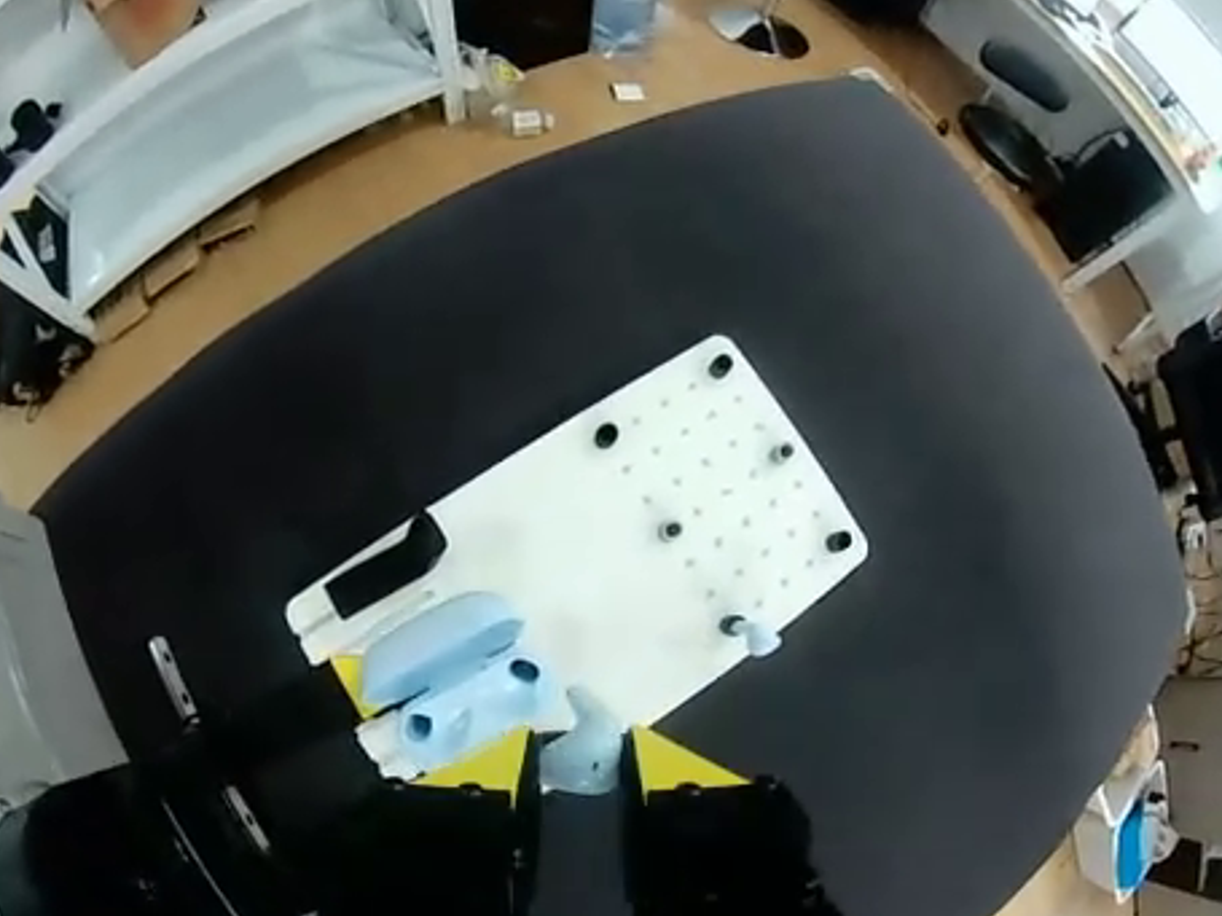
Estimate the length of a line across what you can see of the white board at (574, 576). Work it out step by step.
Real size ≈ 15.7 cm
Opposite edges: (505, 462), (660, 717)
Size in pixels = √((660 − 505)² + (717 − 462)²) = 298 px
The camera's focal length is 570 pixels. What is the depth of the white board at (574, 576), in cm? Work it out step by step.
Distance from the camera = focal length × real size ÷ size in pixels = 570 × 15.7 ÷ 298 = 30.0 cm
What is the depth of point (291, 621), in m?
0.273
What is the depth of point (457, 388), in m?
0.306
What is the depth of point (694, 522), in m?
0.302
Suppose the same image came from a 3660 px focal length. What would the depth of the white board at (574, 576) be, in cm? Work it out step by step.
Distance from the camera = focal length × real size ÷ size in pixels = 3660 × 15.7 ÷ 298 = 192.8 cm
